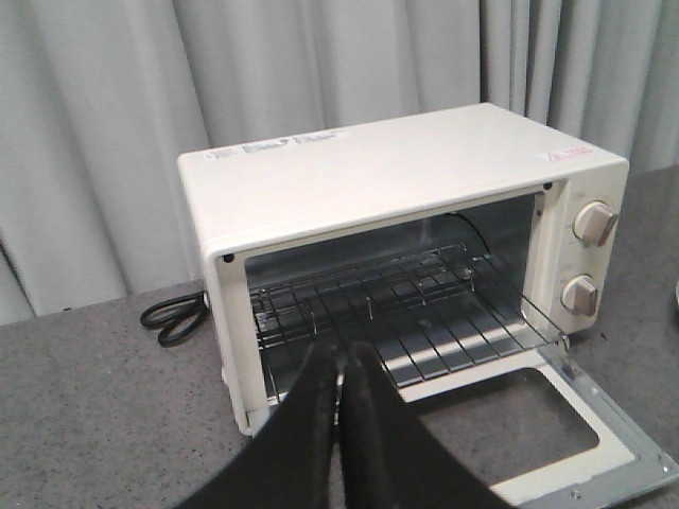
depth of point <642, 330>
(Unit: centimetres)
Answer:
54.9 centimetres.
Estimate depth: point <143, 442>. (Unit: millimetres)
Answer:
I'd say 459 millimetres.
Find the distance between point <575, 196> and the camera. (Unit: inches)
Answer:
Close to 16.8 inches.
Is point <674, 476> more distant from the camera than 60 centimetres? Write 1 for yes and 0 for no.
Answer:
0
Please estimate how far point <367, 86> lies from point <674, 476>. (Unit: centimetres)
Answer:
It comes to 50.1 centimetres.
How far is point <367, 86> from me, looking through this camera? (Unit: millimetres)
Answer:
Somewhere near 659 millimetres.
